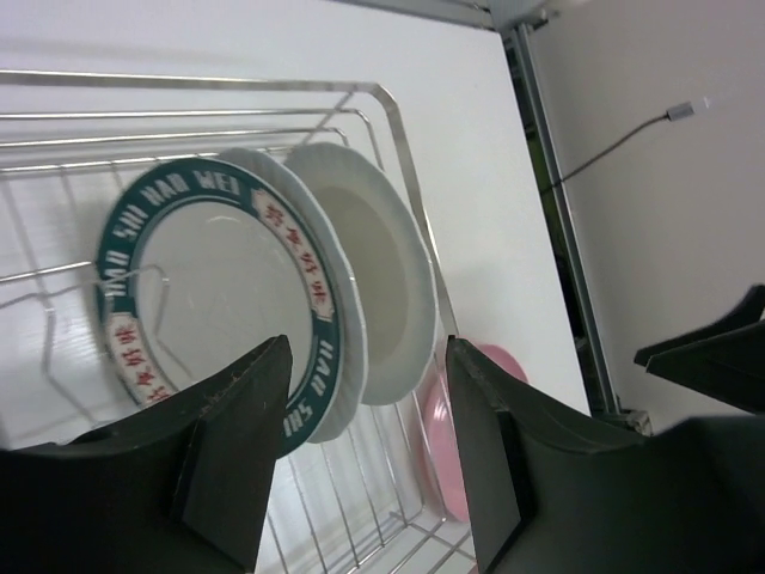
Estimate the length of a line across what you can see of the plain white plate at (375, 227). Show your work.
Actual size ≈ 15.5 cm
Opposite edges: (335, 145), (415, 387)
Size in the image = √((415 - 335)² + (387 - 145)²) = 255 px
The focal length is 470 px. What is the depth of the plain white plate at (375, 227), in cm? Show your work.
Depth = focal length × actual size / size in the image = 470 × 15.5 / 255 = 28.6 cm
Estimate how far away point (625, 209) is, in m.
0.83
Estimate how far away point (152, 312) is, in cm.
29.7
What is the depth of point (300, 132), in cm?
43.7
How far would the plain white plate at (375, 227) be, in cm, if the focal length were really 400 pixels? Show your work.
Depth = focal length × actual size / size in the image = 400 × 15.5 / 255 = 24.3 cm
